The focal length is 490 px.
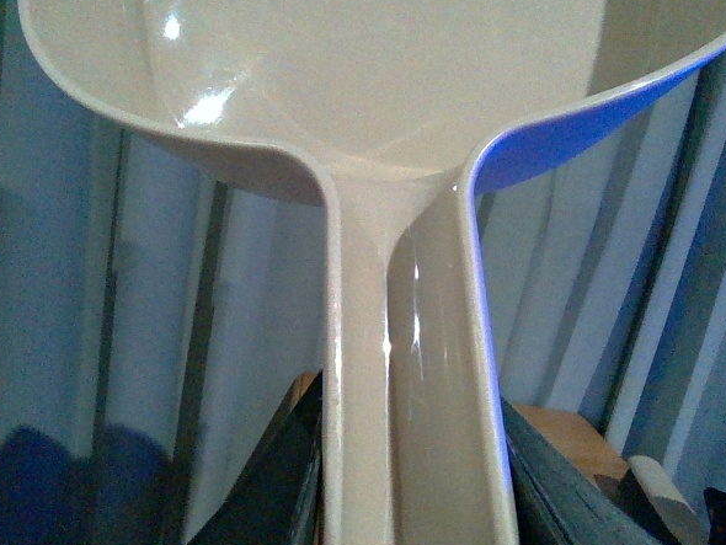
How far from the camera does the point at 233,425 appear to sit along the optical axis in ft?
2.339

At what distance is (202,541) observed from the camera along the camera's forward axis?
0.195 ft

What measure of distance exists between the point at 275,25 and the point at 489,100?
0.087m

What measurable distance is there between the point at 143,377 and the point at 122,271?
15.3cm

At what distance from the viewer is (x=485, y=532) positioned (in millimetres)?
69

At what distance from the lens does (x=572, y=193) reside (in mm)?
727

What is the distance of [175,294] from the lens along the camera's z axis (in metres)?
0.658

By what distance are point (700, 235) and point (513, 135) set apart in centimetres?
81.3

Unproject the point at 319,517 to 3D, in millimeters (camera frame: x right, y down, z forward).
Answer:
(-7, 37, 73)

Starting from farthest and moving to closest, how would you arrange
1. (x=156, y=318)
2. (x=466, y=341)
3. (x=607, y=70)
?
(x=156, y=318), (x=607, y=70), (x=466, y=341)

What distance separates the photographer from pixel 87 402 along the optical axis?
0.684 meters

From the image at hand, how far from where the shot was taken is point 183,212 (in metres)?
0.638

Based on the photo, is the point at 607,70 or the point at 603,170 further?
the point at 603,170

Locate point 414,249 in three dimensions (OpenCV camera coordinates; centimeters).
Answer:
(1.0, -0.5, 10.0)

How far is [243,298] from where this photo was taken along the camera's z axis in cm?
66.4

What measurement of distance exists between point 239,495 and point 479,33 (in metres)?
0.172

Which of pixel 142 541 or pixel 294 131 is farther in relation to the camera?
pixel 142 541

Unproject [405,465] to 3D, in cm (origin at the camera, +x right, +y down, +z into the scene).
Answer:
(0.7, 3.4, 8.6)

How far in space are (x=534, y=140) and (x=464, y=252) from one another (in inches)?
1.21

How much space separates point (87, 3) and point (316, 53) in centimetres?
8.0

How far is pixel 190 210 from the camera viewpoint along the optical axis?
2.100 feet

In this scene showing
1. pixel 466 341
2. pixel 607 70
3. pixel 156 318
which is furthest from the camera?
pixel 156 318
